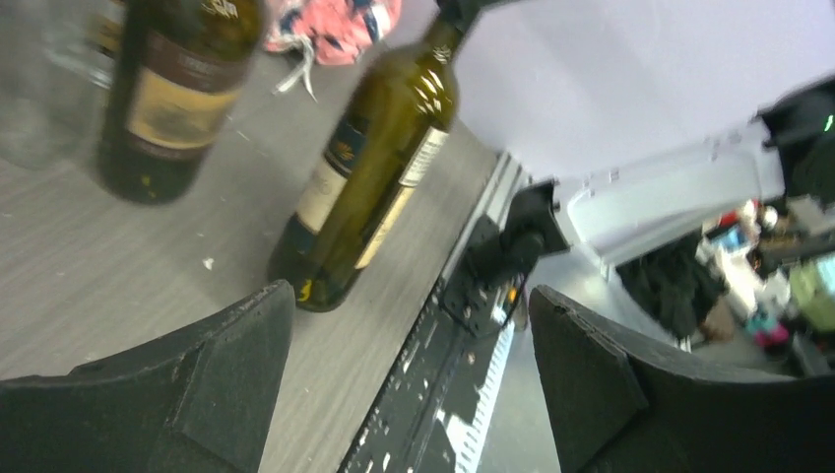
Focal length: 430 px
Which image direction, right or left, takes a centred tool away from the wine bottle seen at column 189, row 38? right
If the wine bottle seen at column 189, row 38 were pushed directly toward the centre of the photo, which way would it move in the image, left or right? right
